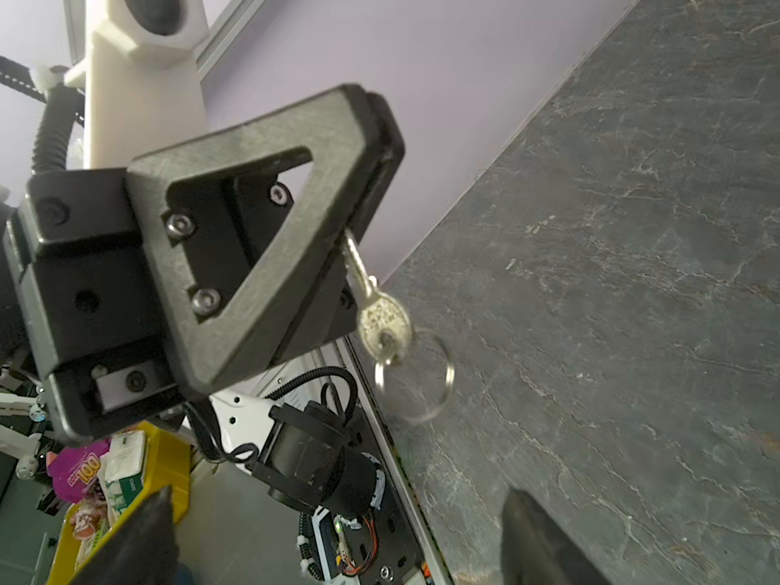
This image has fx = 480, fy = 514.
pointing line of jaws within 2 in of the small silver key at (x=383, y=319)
yes
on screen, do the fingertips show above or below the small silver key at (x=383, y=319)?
Below.
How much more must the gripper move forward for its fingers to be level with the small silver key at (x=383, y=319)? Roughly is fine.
Approximately 0.03 m.
